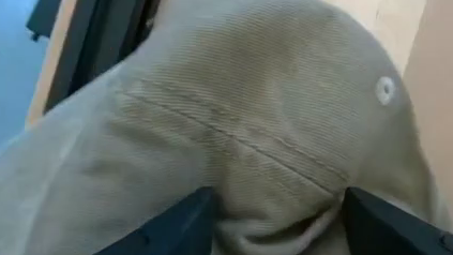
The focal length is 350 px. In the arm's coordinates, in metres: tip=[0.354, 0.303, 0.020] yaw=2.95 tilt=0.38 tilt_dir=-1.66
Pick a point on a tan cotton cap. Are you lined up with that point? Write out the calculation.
Tan cotton cap: pixel (258, 128)
Going straight down, the gripper lands at: (282, 201)
Offset right in the image ≈ -0.007 m
Offset up in the image ≈ 0.022 m
Image right, in the arm's axes = (cos(yaw), sin(yaw)) = (cos(2.95), sin(2.95)) = (-0.982, 0.190)
Image up, in the arm's axes = (-sin(yaw), cos(yaw)) = (-0.190, -0.982)
Move = offset right · image right + offset up · image up = -0.007 · (-0.982, 0.190) + 0.022 · (-0.190, -0.982) = (0.003, -0.023) m
New position = tip + move = (0.354, 0.303) + (0.003, -0.023) = (0.357, 0.280) m
Length of the move = √(0.003² + (-0.023)²) = 0.023 m
Lined up (within 0.02 m)? 0.023 ≥ 0.02, so no
